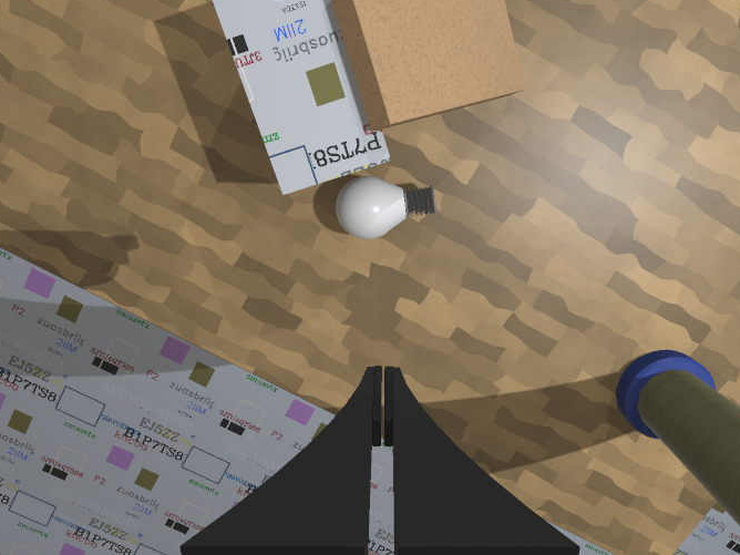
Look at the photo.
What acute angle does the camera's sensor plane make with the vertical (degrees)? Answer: approx. 75 degrees
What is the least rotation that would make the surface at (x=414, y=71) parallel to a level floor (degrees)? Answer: approx. 44 degrees
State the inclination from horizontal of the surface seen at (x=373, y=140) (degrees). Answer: approx. 0 degrees
